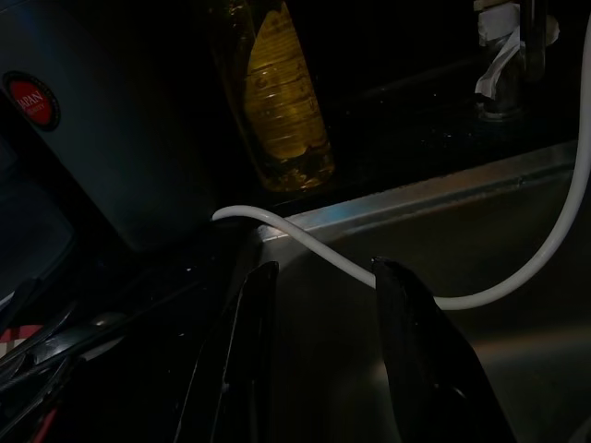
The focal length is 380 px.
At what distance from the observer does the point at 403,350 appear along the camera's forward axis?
0.258ft

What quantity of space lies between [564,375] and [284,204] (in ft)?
1.007

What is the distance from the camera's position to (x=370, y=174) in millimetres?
350

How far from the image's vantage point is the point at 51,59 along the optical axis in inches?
10.56

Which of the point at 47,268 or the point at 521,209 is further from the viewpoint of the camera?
the point at 47,268

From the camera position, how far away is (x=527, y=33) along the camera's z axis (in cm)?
26.7

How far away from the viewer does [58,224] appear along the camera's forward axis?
42.8 centimetres

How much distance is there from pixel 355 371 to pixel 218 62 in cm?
32.7

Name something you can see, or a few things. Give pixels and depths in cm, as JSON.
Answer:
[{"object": "white hose", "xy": [278, 224], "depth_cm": 34.0}]

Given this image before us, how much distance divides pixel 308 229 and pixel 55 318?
20.4 centimetres

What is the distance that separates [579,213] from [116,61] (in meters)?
0.393

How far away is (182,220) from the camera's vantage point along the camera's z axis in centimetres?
34.8

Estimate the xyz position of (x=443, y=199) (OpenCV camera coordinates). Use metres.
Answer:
(0.129, -0.014, 0.325)

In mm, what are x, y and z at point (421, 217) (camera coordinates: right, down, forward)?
(111, 2, 329)

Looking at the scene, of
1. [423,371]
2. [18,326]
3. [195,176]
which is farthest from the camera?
[195,176]

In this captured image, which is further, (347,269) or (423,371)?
(347,269)

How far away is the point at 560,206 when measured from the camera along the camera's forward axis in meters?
0.312

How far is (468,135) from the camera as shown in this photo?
1.120 ft
